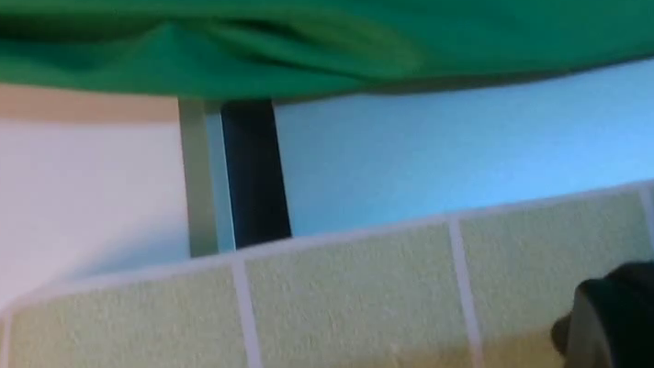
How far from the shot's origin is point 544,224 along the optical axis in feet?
0.568

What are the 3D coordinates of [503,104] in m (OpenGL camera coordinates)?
(0.039, 0.018, -0.184)

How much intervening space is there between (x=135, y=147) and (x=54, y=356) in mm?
47

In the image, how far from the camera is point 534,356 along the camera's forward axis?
16.6 cm

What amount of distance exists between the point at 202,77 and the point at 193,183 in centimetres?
2.2

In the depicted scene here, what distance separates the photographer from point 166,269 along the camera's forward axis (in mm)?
157

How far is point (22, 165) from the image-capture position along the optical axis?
0.558 feet

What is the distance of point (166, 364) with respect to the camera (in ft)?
0.497

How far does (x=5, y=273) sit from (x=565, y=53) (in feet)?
0.407

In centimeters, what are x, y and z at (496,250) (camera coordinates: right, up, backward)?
(3.5, -1.4, -17.1)

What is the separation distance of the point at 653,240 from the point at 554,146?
1.10 inches

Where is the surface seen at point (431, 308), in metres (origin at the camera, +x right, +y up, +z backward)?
(0.021, -0.025, -0.166)

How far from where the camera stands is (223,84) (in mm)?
167

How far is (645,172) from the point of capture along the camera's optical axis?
0.181 metres

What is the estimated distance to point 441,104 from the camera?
0.599 feet

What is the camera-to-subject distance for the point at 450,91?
18.4 cm

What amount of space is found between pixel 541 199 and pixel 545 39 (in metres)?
0.035
